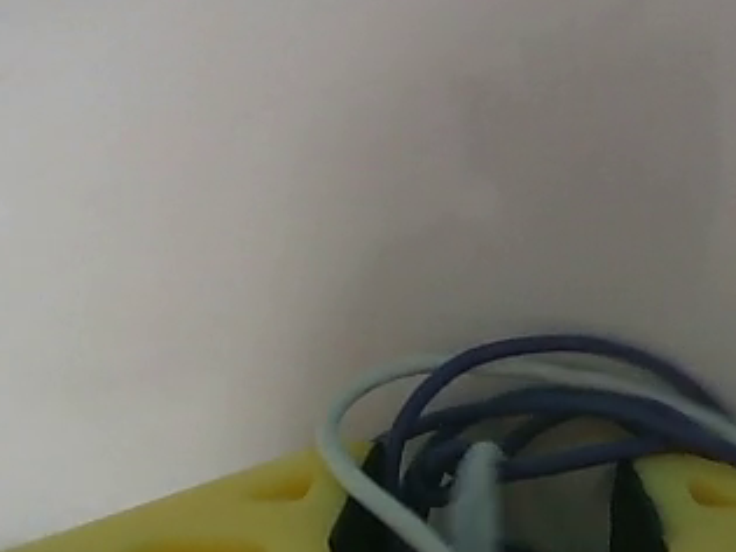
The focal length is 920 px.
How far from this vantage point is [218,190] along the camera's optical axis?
0.11 meters

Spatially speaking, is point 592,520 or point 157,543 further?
point 592,520

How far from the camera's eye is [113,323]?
113 millimetres

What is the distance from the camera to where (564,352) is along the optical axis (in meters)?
0.10

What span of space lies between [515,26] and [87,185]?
0.173 ft

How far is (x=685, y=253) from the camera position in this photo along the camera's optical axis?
0.10 meters

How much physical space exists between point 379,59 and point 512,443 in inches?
1.75

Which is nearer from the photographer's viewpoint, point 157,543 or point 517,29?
point 157,543

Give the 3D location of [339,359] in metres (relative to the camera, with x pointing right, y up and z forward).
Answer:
(-0.003, -0.009, 0.107)

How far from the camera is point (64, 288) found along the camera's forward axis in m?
0.11

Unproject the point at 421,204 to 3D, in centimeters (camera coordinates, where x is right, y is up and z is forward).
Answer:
(0.6, 0.8, 10.2)

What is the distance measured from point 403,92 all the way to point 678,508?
0.169 feet

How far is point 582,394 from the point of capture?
0.318 feet

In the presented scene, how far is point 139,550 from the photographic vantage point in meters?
0.08

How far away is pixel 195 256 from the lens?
0.11 m

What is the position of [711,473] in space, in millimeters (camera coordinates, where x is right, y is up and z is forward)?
(31, -18, 83)

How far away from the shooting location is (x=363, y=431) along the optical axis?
10.8 centimetres

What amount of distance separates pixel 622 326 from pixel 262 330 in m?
0.04

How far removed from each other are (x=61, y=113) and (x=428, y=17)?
1.75 inches

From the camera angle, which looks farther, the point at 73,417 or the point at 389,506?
the point at 73,417

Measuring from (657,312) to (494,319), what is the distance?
0.02m
